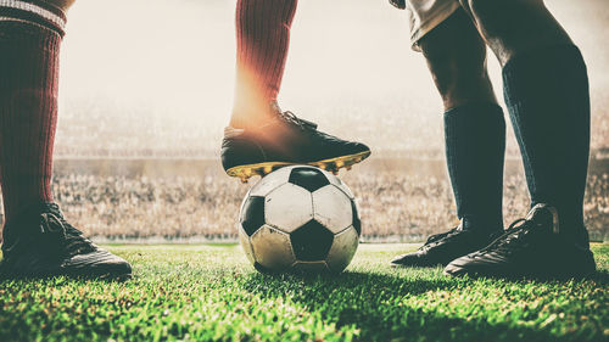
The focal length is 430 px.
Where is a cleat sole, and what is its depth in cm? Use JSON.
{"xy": [275, 166], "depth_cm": 89.7}
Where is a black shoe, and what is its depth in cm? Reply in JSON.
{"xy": [529, 252], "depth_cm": 69.6}
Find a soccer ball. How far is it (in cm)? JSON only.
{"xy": [300, 222], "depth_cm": 76.3}
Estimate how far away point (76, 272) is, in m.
0.70
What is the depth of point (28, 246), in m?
0.71
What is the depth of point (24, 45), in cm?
76.8
